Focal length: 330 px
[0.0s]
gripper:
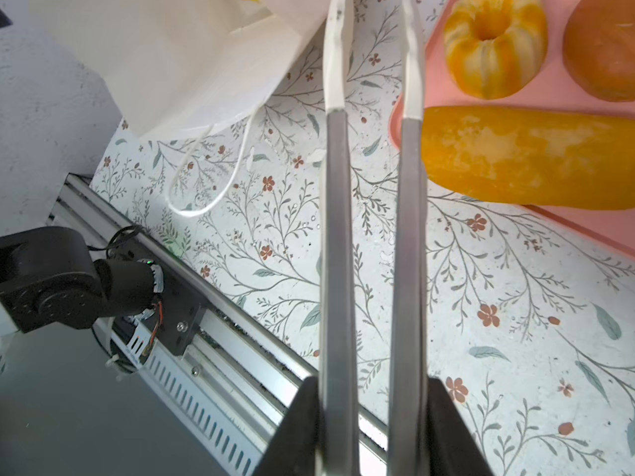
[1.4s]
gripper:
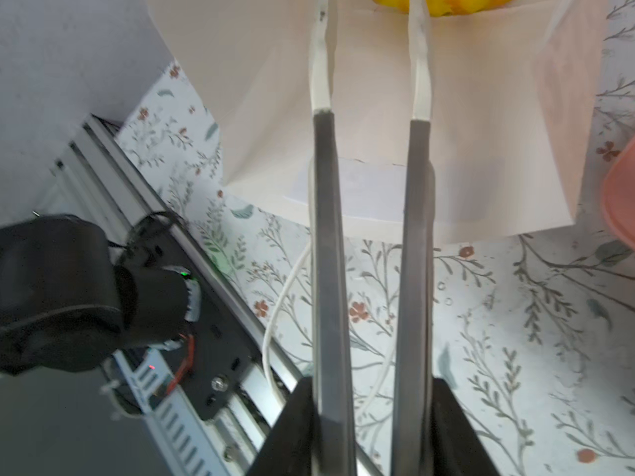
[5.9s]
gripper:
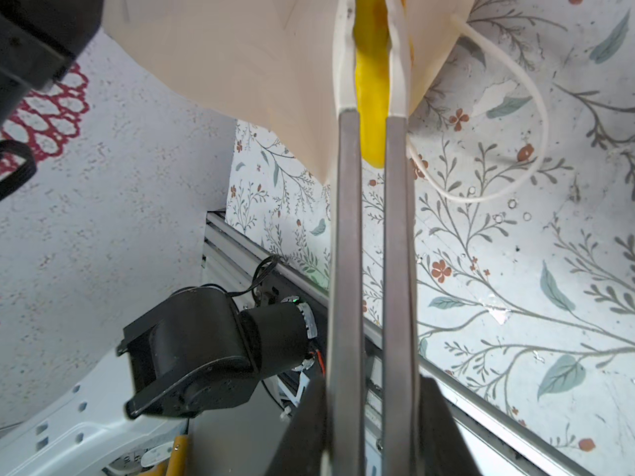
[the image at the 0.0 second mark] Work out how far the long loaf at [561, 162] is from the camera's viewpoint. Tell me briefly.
The long loaf at [561, 162] sits 20.2cm from the camera.
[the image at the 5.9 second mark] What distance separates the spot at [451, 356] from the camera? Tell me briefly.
Measured from the camera, the spot at [451, 356] is 23.4cm away.
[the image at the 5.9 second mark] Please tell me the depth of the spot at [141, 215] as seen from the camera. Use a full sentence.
The camera sees the spot at [141, 215] at a depth of 55.8cm.
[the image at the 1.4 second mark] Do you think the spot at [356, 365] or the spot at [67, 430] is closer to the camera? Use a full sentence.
Comparing the spot at [356, 365] and the spot at [67, 430], the smaller distance from the camera belongs to the spot at [356, 365].
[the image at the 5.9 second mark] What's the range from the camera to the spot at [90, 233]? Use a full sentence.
The spot at [90, 233] has a depth from the camera of 52.9cm.
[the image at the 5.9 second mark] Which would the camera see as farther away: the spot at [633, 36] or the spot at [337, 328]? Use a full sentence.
As for the spot at [633, 36] and the spot at [337, 328], the farther away is the spot at [633, 36].
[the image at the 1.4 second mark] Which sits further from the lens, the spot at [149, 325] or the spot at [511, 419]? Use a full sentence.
When the spot at [511, 419] and the spot at [149, 325] are compared by camera distance, the farther is the spot at [149, 325].
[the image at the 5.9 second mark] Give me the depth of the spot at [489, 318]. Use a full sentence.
The range from the camera to the spot at [489, 318] is 21.0cm.
